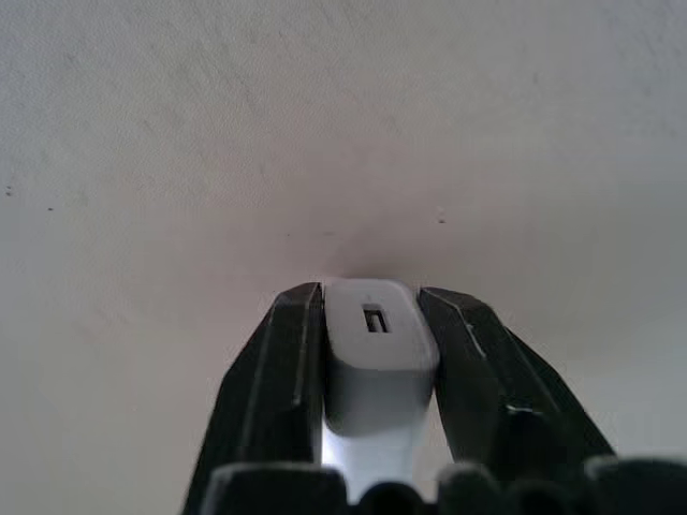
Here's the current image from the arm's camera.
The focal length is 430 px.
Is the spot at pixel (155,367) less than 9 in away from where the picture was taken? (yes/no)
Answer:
Yes
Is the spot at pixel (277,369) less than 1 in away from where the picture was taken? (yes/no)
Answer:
No
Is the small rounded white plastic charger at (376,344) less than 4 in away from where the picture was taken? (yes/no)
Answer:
Yes
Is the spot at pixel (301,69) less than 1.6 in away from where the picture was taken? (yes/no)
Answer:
No
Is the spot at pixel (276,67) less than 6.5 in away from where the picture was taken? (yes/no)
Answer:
Yes
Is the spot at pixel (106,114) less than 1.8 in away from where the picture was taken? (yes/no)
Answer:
No
